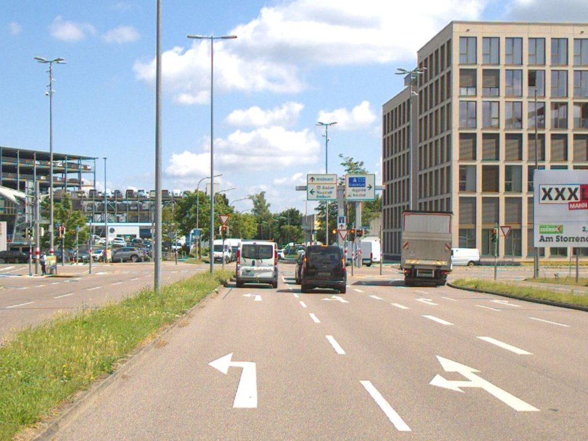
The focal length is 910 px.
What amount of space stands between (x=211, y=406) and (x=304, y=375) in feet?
8.24

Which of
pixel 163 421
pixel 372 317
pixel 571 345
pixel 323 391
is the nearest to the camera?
pixel 163 421

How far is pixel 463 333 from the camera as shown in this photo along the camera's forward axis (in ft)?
58.4

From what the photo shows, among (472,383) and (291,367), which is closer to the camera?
(472,383)

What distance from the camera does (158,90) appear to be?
23786 millimetres

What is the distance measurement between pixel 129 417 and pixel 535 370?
20.3 feet

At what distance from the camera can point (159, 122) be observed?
2375cm

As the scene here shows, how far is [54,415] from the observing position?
308 inches

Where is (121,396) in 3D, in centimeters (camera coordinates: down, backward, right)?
(180, -964, -185)

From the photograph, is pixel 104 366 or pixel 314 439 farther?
pixel 104 366

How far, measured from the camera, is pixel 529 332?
59.8 feet

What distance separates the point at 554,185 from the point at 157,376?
44.7 meters

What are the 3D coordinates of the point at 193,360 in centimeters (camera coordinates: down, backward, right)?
(191, -1291, -144)

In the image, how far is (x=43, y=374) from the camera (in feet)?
31.7

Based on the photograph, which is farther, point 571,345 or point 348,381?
point 571,345

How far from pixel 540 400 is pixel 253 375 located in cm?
356

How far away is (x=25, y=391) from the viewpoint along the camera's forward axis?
7.83m

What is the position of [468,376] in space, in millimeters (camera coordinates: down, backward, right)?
(1876, -11506, 2201)

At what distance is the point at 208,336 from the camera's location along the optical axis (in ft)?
54.1

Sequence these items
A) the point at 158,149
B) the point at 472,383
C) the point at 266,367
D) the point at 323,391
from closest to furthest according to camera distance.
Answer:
the point at 323,391 → the point at 472,383 → the point at 266,367 → the point at 158,149

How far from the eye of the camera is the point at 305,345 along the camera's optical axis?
15.0m

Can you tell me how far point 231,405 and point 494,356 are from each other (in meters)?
6.07

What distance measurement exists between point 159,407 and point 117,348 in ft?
9.86
